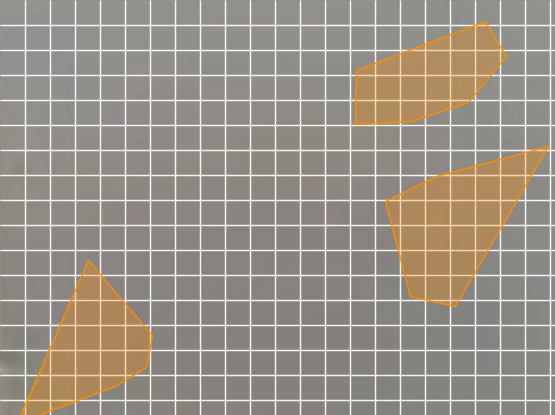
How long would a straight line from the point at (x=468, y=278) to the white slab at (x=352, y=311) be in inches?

0.3 inches

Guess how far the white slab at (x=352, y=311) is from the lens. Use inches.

2.2 inches

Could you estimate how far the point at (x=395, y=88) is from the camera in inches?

2.1 inches

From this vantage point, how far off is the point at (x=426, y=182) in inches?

2.2 inches

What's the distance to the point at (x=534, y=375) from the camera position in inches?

2.2 inches

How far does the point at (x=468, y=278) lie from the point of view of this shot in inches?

2.2 inches

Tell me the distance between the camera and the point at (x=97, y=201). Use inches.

2.1 inches

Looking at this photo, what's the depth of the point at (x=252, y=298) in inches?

2.1 inches

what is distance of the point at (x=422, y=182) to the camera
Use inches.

2.1 inches

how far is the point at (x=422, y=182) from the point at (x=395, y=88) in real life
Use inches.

0.3 inches

